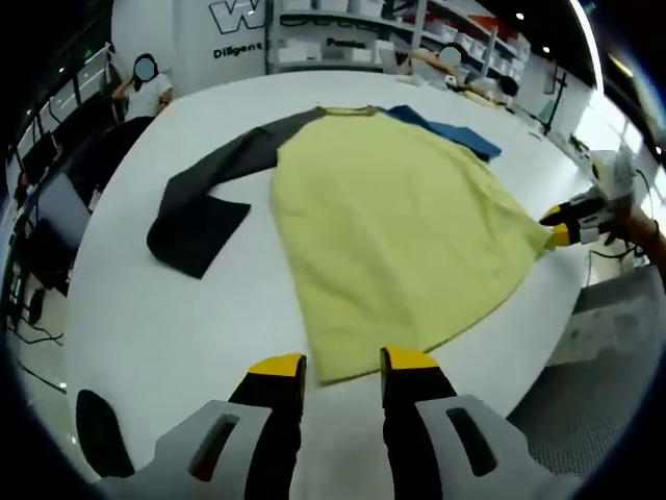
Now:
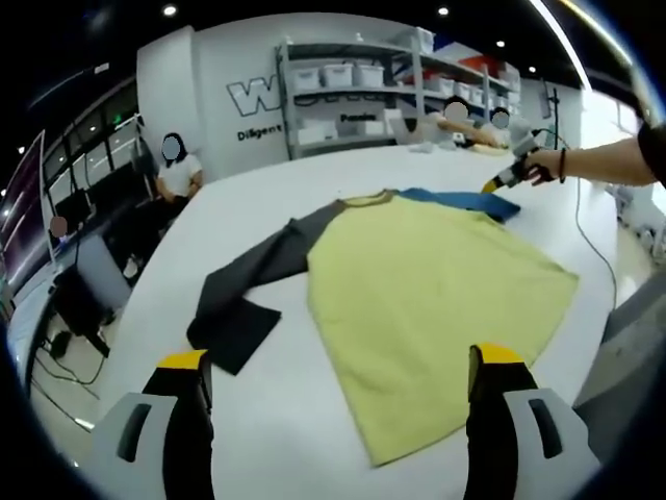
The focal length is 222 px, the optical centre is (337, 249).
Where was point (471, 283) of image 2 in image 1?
[451, 204]
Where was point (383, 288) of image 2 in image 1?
[360, 190]
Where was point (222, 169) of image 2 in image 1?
[194, 86]
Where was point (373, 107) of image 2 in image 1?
[364, 36]
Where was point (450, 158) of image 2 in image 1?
[438, 96]
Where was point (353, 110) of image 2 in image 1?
[342, 36]
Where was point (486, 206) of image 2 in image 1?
[469, 141]
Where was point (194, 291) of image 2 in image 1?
[156, 196]
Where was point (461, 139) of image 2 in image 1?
[453, 82]
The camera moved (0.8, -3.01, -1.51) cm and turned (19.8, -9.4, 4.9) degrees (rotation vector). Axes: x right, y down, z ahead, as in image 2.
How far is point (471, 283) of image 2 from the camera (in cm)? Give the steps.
Same point in image 1: (451, 204)
Lens distortion: too large to triangulate
Estimated depth ≈ 23.3 cm
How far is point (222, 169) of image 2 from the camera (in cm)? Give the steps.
Same point in image 1: (194, 86)
Lens distortion: too large to triangulate
Estimated depth ≈ 223.8 cm
